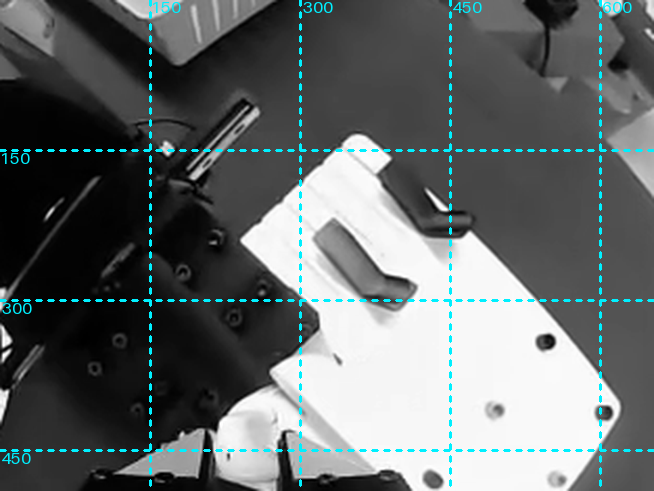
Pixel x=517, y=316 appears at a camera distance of 29 centimeters.
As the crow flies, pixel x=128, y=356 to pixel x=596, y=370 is 33 centimeters.
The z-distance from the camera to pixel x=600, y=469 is 27 centimeters.
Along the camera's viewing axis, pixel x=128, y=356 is 12 centimeters out.
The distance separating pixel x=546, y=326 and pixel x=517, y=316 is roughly 3 centimeters.
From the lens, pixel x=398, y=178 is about 28 centimeters away.
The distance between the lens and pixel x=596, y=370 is 29 centimeters.
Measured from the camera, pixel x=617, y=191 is 33 centimeters away.
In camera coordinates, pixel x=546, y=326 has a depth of 29 centimeters.
